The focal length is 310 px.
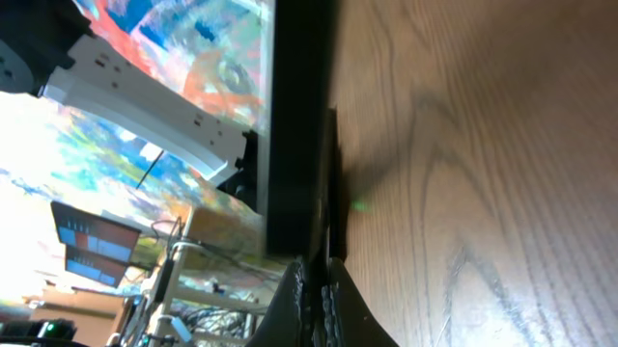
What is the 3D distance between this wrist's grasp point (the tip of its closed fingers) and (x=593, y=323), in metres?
0.195

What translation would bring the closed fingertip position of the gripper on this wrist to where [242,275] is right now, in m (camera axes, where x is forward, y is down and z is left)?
(2.235, 0.736, 0.471)

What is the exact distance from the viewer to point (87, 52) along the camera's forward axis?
0.930 ft

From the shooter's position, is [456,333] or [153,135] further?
[153,135]

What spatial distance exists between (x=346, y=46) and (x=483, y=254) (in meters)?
0.535

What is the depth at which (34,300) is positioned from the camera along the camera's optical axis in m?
3.166

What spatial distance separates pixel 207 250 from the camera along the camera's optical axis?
1577 mm

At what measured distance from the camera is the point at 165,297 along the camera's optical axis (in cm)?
130.7

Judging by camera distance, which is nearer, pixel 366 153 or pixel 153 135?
pixel 153 135

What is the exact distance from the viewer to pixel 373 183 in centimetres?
41.1

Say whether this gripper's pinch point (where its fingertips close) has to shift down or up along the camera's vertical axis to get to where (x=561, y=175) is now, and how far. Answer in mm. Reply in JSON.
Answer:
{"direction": "up", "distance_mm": 32}

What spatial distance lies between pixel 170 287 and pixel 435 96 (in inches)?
53.25

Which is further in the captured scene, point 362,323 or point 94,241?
point 94,241

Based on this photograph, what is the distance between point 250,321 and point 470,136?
253.0cm

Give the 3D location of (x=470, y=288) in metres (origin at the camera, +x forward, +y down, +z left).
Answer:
(0.248, 0.093, -0.131)

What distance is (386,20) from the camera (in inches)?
21.37

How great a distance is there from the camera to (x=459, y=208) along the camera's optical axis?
0.931ft

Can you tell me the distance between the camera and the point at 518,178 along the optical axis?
0.811 feet

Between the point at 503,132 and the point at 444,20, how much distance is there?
20.8 cm

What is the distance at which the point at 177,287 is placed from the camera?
53.65 inches

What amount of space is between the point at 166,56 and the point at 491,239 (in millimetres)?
996

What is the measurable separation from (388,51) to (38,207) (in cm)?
207.6

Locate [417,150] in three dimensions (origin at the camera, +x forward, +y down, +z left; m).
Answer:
(0.360, -0.024, -0.128)

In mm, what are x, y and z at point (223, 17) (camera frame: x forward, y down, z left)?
(856, -424, 227)

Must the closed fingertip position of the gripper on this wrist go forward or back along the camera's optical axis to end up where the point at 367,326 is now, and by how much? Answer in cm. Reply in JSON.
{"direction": "back", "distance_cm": 3.5}

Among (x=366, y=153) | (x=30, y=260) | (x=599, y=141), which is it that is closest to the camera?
(x=599, y=141)

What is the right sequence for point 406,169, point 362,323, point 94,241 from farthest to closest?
point 94,241 > point 406,169 > point 362,323
